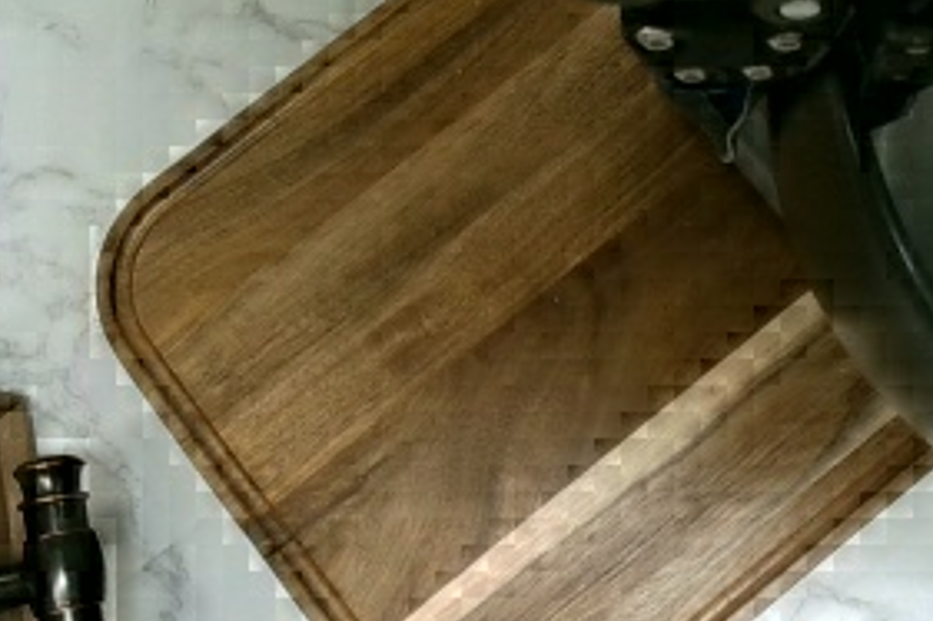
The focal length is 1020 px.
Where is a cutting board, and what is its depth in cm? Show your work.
Location: (532, 423)
Opposite edges: (260, 550), (741, 179)
Span in pixels = sqrt((741 - 260)^2 + (550 - 179)^2) = 607 px
True span: about 26.4 cm
Distance from the camera = focal length * true span / span in pixels = 1020 * 26.4 / 607 = 44.4 cm
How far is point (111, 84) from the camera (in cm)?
48.0
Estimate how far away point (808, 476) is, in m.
0.435
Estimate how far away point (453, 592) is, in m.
0.431
